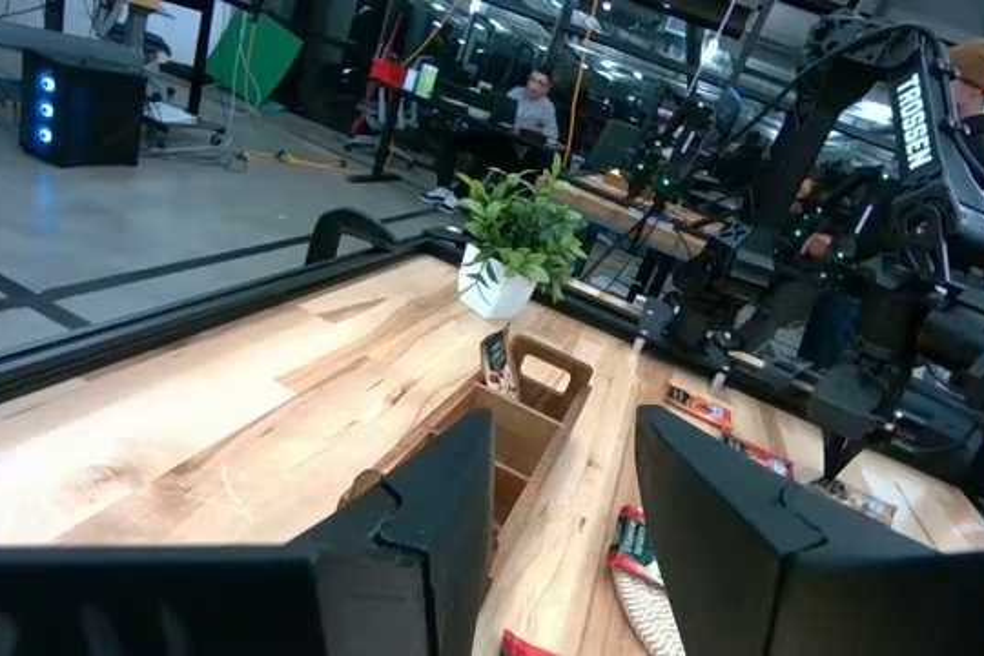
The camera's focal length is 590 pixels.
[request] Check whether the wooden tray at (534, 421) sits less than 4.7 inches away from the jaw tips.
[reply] no
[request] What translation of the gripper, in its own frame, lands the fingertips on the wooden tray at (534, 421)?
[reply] 0.1 inches right, 5.3 inches down, 10.2 inches forward
